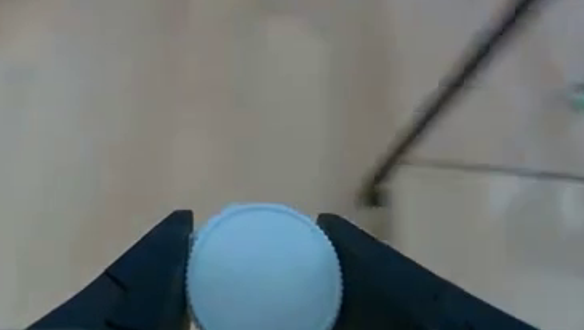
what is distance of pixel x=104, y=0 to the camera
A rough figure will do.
Around 13 in

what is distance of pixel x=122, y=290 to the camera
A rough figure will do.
Around 3 in

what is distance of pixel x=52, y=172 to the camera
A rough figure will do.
Around 11 in

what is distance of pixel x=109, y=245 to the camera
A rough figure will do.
Around 11 in

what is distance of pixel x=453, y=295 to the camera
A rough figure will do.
Around 3 in

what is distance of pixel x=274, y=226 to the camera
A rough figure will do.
Around 4 in

